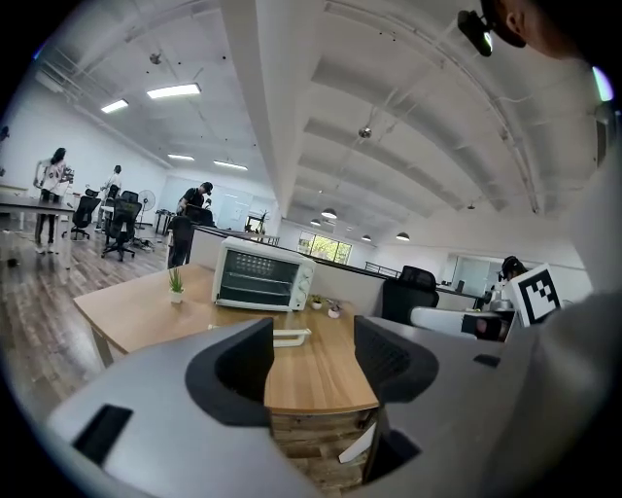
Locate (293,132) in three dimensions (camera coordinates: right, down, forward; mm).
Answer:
(-366, -2105, 2285)

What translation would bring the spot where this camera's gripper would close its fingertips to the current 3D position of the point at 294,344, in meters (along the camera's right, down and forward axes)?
(-0.071, 0.276, 0.323)

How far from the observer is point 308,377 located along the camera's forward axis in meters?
0.31

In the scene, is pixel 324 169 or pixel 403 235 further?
pixel 403 235

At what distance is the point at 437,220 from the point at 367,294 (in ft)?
18.49

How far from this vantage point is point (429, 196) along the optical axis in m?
3.90

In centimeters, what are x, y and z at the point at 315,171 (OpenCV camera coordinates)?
(4.9, -235.1, 427.6)

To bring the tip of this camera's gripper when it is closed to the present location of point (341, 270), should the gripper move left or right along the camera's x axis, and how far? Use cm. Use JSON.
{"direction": "right", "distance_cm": 19.6}

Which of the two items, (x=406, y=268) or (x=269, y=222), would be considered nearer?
(x=406, y=268)

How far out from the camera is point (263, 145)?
1.58m

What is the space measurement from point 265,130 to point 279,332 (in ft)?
5.92

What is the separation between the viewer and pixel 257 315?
55.0 centimetres

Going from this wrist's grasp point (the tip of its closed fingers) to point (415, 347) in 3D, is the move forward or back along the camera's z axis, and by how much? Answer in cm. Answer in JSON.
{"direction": "back", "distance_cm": 6.5}

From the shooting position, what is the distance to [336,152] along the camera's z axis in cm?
335.7

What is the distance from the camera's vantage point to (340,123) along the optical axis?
2528 millimetres

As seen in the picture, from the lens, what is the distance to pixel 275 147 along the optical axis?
170.8cm

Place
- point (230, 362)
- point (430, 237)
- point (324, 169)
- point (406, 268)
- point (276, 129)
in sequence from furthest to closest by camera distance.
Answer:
1. point (430, 237)
2. point (324, 169)
3. point (276, 129)
4. point (406, 268)
5. point (230, 362)

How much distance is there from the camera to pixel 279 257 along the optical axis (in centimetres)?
59.9

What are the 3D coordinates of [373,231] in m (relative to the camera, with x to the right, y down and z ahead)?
(2.599, -0.639, 6.062)

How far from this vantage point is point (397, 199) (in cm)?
446.7

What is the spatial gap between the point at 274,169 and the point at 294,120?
90.8 centimetres

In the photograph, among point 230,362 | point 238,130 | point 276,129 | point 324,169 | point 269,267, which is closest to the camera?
point 230,362

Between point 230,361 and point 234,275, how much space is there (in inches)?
30.79

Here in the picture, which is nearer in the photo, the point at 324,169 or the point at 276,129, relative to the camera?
the point at 276,129

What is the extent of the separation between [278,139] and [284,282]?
189.4 centimetres

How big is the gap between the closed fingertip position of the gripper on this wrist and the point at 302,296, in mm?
589

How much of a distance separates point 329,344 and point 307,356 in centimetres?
12.4
